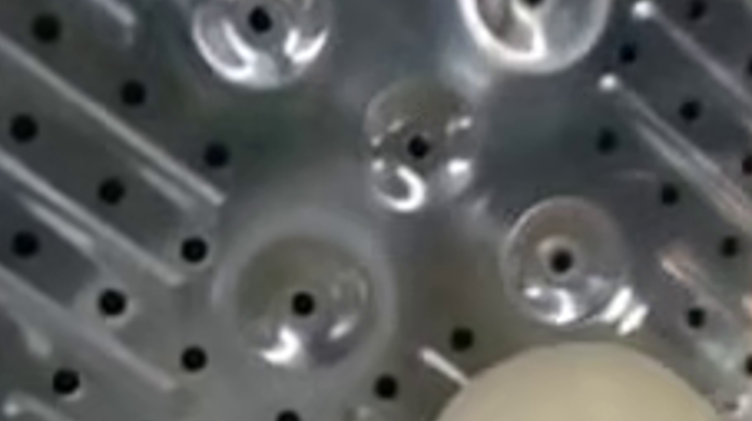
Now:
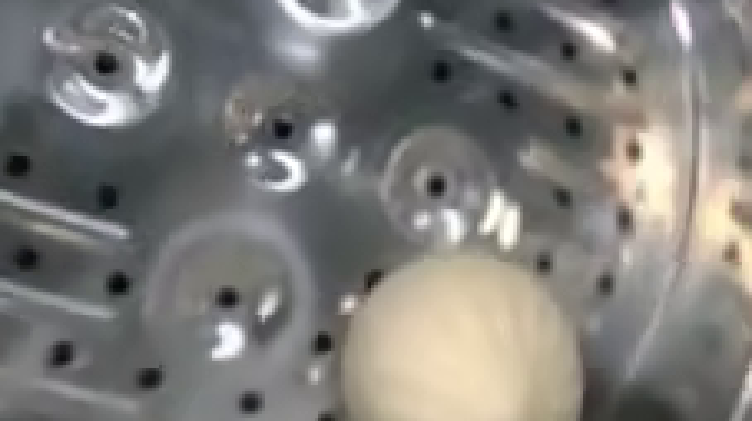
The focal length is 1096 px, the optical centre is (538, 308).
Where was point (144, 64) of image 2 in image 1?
[298, 33]
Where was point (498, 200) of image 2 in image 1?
[625, 297]
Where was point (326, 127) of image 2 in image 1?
[465, 160]
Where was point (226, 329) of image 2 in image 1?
[290, 336]
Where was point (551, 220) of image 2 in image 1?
[675, 337]
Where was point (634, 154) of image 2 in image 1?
out of view
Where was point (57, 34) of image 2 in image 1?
out of view
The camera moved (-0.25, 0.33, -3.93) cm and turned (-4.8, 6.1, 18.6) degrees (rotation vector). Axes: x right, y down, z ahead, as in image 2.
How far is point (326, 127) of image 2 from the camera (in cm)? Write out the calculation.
In image 1: (465, 160)
Lens distortion: small
Corrected for the turn = (465, 160) rotated by (4.8, -6.1, -18.6) degrees = (287, 115)
Parallax in x = 287 - 326 = -39 px
Pixels from centre = 287 - 538 = -251 px
Depth = (focal length * move right - pixels from centre * move ahead) / parallax = (1096 * (-0.25) - (-251) * (-3.93)) / (-39) = (-274 - 986.43) / (-39) = -1260.43 / (-39) = 32.3 cm
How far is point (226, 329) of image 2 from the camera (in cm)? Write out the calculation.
In image 1: (290, 336)
Lens distortion: small
Corrected for the turn = (290, 336) rotated by (4.8, -6.1, -18.6) degrees = (174, 344)
Parallax in x = 174 - 226 = -52 px
Pixels from centre = 174 - 538 = -364 px
Depth = (focal length * move right - pixels from centre * move ahead) / parallax = (1096 * (-0.25) - (-364) * (-3.93)) / (-52) = (-274 - 1430.52) / (-52) = -1704.52 / (-52) = 32.8 cm
